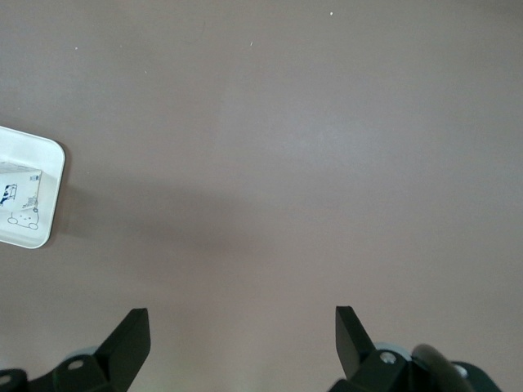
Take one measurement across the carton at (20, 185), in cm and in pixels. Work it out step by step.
Physical size ≈ 8.7 cm
Edges: (20, 166), (20, 210)
Size in pixels = 210 - 166 = 44 px
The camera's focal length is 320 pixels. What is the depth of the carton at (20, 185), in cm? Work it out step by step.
Distance from the camera = focal length · physical size / size in pixels = 320 · 8.7 / 44 = 63.3 cm
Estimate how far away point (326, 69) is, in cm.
58.8
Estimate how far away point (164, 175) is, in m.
0.613
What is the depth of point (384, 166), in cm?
60.9
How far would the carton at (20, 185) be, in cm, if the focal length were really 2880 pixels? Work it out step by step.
Distance from the camera = focal length · physical size / size in pixels = 2880 · 8.7 / 44 = 569.5 cm
